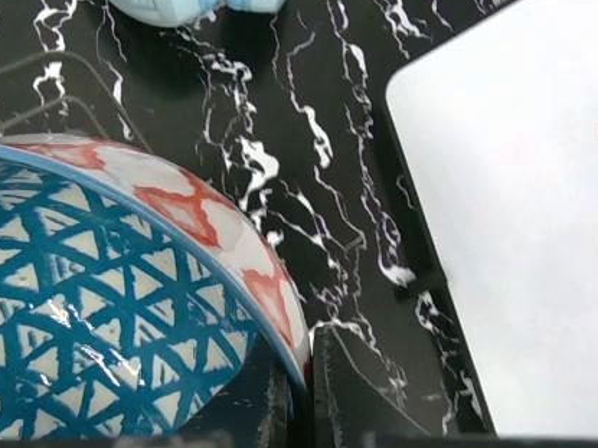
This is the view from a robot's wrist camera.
How far away from the viewer does the spot at pixel x=167, y=72 sit, in cm? Round it.

45 centimetres

Tell me if the spot at pixel x=486, y=124 is beyond 50 centimetres from the camera.

nope

Is the spot at pixel x=202, y=304 located more distant from the camera compared to the spot at pixel x=515, y=205?

nope

Tell me the distance from the viewpoint to the spot at pixel x=529, y=68. (Unit: cm) Round it.

39 centimetres

Looking at this photo, is the spot at pixel x=574, y=137 farther from the camera than the spot at pixel x=150, y=136?

nope

